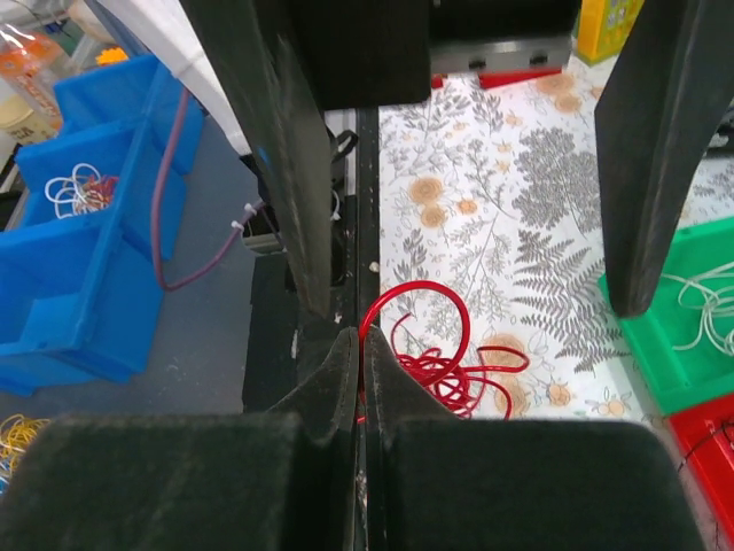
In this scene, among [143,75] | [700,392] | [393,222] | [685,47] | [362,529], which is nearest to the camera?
[685,47]

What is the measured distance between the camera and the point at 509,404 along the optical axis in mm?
384

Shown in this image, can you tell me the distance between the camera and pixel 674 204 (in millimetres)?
105

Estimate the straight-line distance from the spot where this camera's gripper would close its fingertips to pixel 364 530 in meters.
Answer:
0.29

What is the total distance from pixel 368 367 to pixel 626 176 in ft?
0.27

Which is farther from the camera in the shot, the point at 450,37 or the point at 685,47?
the point at 450,37

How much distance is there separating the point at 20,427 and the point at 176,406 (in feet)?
0.64

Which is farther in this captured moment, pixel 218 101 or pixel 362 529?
pixel 218 101

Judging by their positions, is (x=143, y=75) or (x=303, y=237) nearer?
(x=303, y=237)

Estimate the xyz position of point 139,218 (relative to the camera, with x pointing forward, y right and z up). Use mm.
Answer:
(515, -262, 71)

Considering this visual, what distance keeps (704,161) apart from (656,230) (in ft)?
1.48

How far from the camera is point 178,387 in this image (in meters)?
0.48

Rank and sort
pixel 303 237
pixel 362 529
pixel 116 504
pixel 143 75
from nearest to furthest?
pixel 116 504, pixel 303 237, pixel 362 529, pixel 143 75

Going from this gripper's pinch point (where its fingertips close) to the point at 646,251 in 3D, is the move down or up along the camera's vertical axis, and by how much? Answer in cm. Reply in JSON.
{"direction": "up", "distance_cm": 2.6}

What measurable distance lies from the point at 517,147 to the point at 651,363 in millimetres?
287

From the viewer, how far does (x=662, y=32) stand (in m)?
0.10

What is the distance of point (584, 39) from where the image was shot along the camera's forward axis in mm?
543

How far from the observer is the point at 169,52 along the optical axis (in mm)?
365

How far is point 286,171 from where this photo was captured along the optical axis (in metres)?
0.12

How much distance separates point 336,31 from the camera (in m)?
0.13

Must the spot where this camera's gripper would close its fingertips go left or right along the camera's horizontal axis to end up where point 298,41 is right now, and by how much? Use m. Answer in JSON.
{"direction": "left", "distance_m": 0.019}

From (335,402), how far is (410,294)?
380 mm

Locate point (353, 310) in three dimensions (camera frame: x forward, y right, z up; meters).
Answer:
(0.476, -0.014, -0.032)

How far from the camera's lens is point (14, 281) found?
0.56 metres

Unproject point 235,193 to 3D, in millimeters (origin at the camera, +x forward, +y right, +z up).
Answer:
(610, -178, 118)

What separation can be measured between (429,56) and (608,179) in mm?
66

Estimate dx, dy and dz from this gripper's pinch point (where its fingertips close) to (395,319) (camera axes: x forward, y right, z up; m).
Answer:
(0.303, 0.029, -0.020)
